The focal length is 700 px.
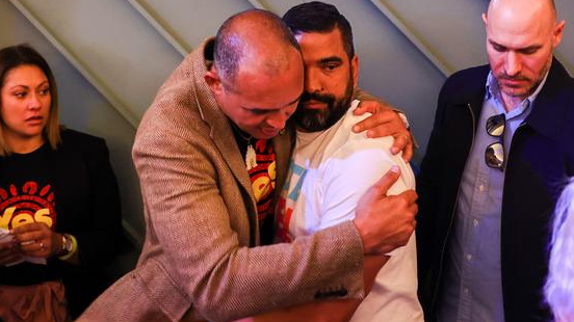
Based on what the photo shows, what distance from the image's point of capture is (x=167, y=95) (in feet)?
5.88

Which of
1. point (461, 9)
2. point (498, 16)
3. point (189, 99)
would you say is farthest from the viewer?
point (461, 9)

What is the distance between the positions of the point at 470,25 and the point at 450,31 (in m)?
0.07

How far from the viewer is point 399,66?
2581 millimetres

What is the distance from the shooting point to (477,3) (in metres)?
2.48

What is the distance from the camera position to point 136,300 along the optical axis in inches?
72.7

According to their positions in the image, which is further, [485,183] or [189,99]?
[485,183]

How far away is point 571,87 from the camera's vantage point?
6.77ft

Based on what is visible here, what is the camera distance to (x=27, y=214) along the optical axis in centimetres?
245

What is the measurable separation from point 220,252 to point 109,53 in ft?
4.42

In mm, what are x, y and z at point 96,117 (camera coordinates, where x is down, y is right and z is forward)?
(-173, -764, 2778)

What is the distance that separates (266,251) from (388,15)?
1.19 m

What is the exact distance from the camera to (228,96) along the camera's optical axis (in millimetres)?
1707

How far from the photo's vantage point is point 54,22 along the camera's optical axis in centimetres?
269

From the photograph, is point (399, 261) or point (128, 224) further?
point (128, 224)

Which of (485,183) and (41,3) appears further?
(41,3)

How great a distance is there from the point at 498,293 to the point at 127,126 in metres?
1.52

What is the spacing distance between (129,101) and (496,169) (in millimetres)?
1407

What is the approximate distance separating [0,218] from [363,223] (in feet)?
4.71

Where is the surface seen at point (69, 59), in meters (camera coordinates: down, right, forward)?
(-0.39, -0.84, 2.67)

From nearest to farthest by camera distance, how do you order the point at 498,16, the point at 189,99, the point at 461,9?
1. the point at 189,99
2. the point at 498,16
3. the point at 461,9

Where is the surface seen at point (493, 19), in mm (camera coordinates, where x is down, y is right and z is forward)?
(-423, 615, 2098)

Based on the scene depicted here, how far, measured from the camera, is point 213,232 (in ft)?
5.36
